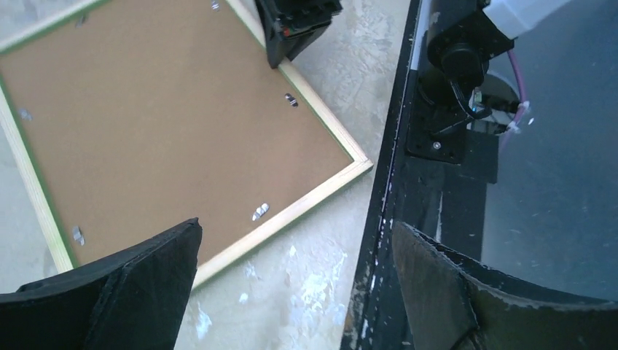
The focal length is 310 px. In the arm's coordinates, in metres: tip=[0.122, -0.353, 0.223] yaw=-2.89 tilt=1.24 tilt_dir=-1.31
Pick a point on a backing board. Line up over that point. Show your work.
Backing board: at (159, 136)
Going straight down, the gripper lands at: (311, 273)
Error right in the image ~ -0.187 m
Error up in the image ~ 0.160 m
Image right, in the arm's axes = (cos(yaw), sin(yaw)) = (cos(-2.89), sin(-2.89)) = (-0.969, -0.249)
Image up, in the arm's axes = (-sin(yaw), cos(yaw)) = (0.249, -0.969)
Move = error right * image right + error up * image up = -0.187 * (-0.969, -0.249) + 0.160 * (0.249, -0.969) = (0.221, -0.108) m
New position = tip + move = (0.122, -0.353) + (0.221, -0.108) = (0.343, -0.461) m
Length of the move = sqrt(0.221**2 + (-0.108)**2) = 0.246 m
Lined up before the move (within 0.02 m)? 0.246 >= 0.02, so no
